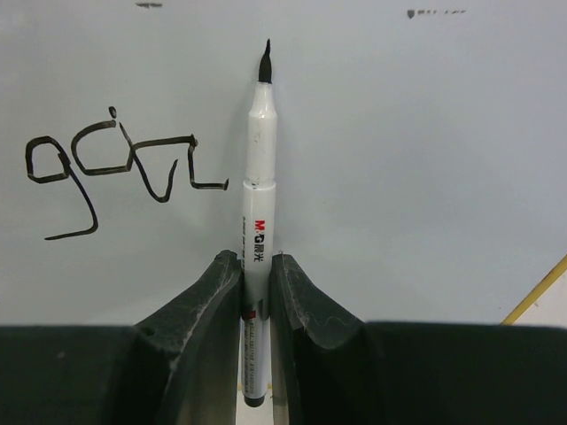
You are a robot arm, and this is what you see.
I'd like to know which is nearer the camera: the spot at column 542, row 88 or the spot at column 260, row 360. spot at column 542, row 88
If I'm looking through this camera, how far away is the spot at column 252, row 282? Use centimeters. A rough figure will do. 13
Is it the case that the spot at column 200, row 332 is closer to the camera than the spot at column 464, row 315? Yes.
